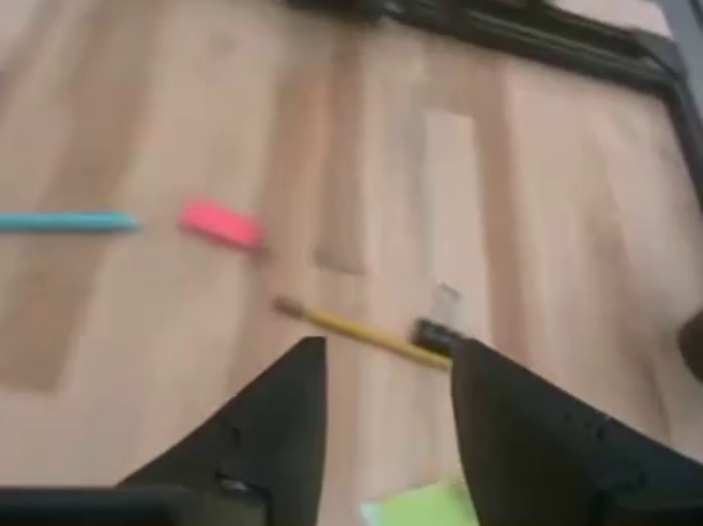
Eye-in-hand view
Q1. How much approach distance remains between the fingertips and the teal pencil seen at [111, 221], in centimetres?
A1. 28.4 centimetres

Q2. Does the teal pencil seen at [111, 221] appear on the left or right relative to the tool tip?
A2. left

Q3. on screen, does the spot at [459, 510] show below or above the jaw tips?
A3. below

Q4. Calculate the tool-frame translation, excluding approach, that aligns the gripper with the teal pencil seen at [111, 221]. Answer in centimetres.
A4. left: 15.0 centimetres, then down: 6.5 centimetres

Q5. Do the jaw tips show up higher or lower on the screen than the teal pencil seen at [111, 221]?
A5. lower

